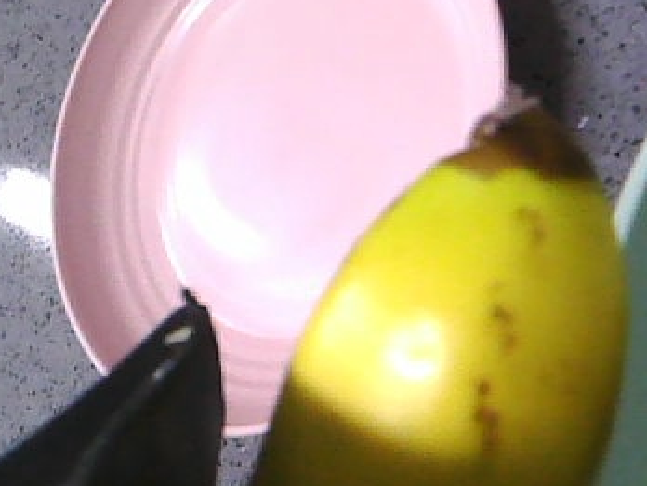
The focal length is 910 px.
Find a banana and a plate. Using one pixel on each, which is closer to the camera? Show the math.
Banana: at (443, 421), depth ≈ 8.9 cm
Plate: at (294, 49), depth ≈ 32.7 cm
Compare the depths: 8.9 < 32.7
Closer to the camera: banana
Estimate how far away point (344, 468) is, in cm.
9.2
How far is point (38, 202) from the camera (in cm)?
38.6
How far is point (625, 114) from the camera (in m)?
0.257
